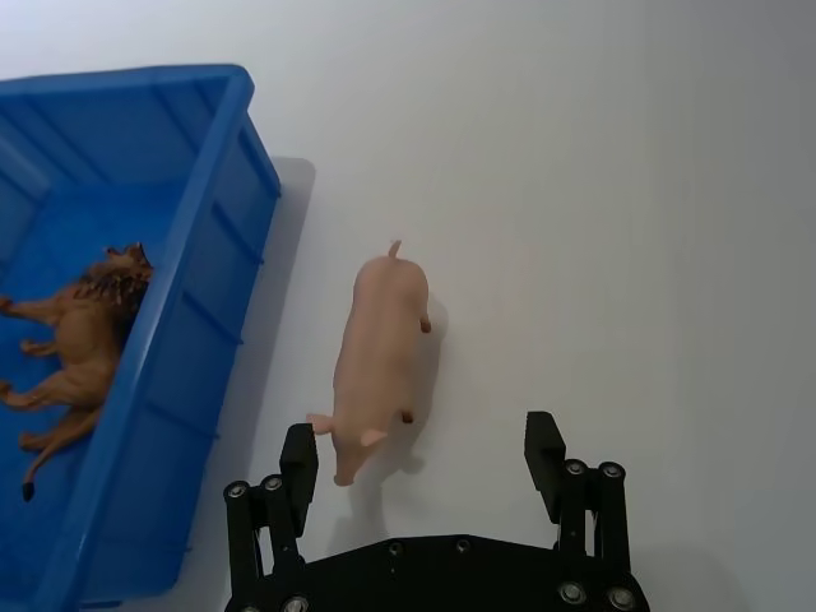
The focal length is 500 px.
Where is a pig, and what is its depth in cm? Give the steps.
Pixel: (379, 358)
Endpoints: (336, 483), (415, 263)
Size in pixels = sqrt((415 - 336)^2 + (483 - 263)^2) = 234 px
True size ≈ 9.1 cm
Distance from the camera = focal length * true size / size in pixels = 500 * 9.1 / 234 = 19.4 cm
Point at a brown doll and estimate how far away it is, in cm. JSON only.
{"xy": [77, 342], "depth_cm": 22.7}
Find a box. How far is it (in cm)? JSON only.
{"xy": [205, 273], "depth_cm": 21.8}
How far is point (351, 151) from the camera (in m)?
0.309
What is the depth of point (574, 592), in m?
0.099
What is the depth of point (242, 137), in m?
0.248
